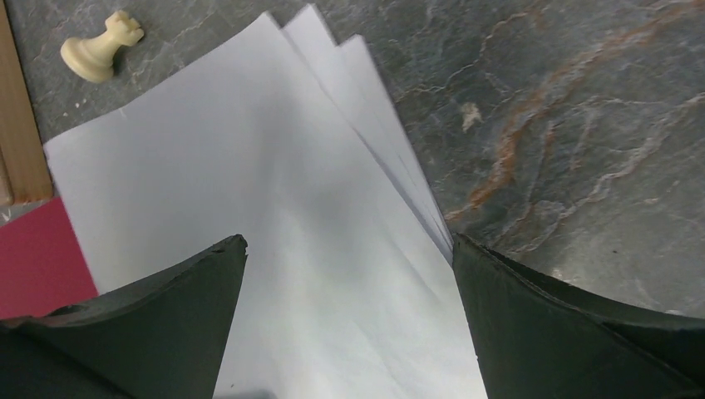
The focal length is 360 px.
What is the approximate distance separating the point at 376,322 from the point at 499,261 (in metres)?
0.08

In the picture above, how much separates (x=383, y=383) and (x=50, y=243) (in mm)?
249

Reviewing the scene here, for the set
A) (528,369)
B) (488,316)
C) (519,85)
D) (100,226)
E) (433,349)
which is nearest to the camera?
(528,369)

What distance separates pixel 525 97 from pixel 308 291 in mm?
131

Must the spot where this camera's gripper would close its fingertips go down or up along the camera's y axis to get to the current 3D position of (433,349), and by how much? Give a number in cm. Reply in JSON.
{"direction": "down", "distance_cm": 5.1}

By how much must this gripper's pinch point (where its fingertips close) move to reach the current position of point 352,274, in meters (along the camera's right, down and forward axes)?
(0.002, 0.018, 0.023)

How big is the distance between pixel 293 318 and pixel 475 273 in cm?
10.5

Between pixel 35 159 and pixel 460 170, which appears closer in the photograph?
pixel 460 170

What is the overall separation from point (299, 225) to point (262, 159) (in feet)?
0.12

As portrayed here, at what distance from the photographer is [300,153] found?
6.70 inches

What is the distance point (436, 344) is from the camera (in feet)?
0.53

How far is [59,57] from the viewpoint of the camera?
0.710 feet

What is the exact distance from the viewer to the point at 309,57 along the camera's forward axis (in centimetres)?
16.0

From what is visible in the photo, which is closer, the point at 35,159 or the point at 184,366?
the point at 184,366

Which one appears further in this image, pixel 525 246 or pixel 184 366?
pixel 525 246

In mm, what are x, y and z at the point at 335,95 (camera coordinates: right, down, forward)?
(-7, -47, 159)

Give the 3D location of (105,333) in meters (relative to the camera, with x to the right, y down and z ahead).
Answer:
(-0.045, 0.024, 0.066)

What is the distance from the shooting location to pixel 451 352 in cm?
16.1

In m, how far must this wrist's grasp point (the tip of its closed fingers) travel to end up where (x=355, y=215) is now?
0.02

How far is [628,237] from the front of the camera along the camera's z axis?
0.426 ft

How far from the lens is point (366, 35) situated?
0.15 m

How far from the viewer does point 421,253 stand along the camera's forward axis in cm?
15.8

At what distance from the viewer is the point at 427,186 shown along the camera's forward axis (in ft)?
0.50

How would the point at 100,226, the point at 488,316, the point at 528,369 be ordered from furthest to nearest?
the point at 100,226 → the point at 488,316 → the point at 528,369

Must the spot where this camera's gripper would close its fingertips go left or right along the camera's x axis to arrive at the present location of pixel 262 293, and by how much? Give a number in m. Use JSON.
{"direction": "left", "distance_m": 0.047}

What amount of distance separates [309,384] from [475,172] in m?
0.14

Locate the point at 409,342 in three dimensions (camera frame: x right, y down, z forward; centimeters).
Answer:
(2.7, 6.6, 16.7)
